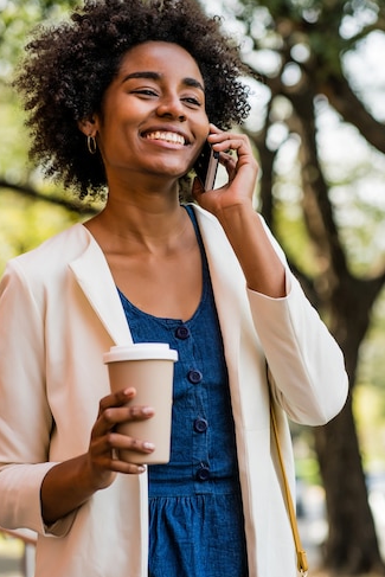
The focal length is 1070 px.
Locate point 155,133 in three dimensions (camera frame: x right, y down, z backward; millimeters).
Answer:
(-69, -293, -2023)

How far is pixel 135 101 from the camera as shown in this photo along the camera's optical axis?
6.75 ft

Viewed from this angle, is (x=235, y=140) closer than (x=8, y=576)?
Yes

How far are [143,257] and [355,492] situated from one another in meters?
11.7

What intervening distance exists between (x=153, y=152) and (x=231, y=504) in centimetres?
67

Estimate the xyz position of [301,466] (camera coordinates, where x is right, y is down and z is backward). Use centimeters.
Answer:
(560, 913, -5467)

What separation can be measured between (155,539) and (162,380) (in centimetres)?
41

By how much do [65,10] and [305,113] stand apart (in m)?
4.44

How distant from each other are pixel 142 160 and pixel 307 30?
276 inches

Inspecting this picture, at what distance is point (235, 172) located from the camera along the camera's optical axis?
2097 mm

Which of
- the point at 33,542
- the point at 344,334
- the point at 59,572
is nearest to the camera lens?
the point at 59,572

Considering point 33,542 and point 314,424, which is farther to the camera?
point 33,542

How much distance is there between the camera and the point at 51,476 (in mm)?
1820

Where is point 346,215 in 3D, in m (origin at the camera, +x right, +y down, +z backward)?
(2.66, -1.27, -18.46)

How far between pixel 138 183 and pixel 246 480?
619mm

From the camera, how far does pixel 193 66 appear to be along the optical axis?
2147mm

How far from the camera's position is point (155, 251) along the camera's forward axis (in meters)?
2.11

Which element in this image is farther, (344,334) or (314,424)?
(344,334)

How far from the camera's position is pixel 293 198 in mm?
17749

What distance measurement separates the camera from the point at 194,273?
6.85ft

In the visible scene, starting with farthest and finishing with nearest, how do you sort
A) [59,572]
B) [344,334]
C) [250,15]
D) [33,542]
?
[344,334] > [250,15] > [33,542] > [59,572]

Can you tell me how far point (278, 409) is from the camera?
6.58ft

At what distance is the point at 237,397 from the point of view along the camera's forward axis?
1.91 meters
